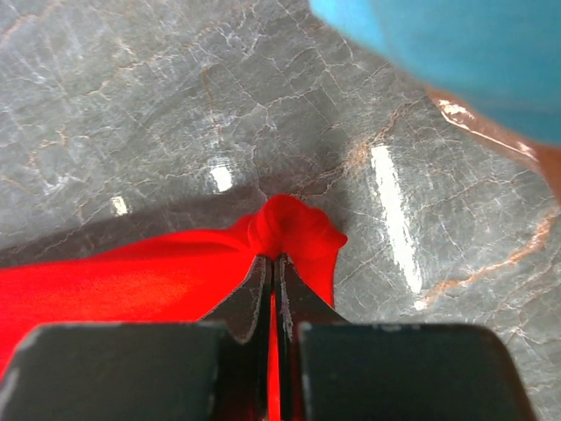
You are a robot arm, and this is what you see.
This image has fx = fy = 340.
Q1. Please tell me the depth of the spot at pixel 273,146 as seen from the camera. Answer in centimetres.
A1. about 20.5 centimetres

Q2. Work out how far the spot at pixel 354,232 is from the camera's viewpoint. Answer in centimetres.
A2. about 21.2 centimetres

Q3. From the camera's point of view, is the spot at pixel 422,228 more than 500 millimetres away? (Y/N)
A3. N

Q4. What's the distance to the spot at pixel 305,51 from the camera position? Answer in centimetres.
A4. about 18.6 centimetres

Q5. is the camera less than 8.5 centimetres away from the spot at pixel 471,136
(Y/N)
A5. N

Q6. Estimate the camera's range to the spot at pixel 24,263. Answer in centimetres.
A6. about 26.7 centimetres

